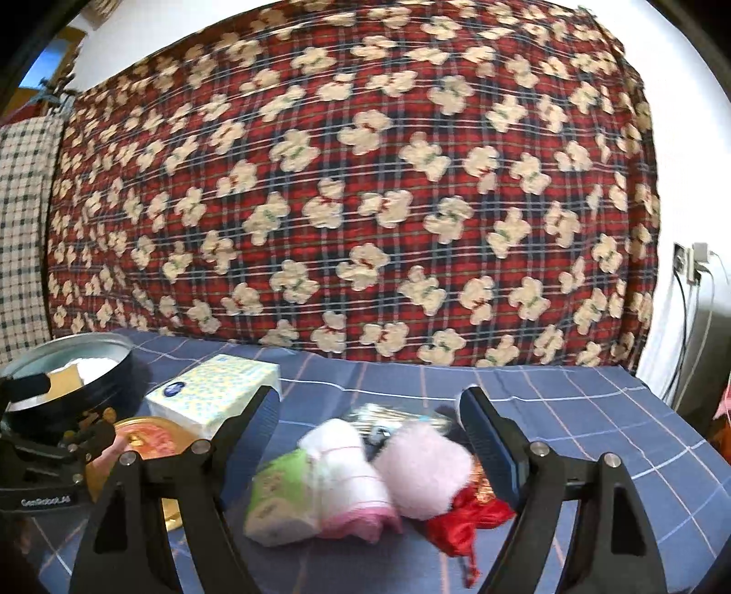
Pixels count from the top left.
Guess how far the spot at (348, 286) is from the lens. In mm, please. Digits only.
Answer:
431
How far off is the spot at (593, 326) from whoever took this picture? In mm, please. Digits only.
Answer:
413
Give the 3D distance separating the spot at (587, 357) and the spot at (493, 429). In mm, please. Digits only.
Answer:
527
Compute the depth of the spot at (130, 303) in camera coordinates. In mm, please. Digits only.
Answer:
494
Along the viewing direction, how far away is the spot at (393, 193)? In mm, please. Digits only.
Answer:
386
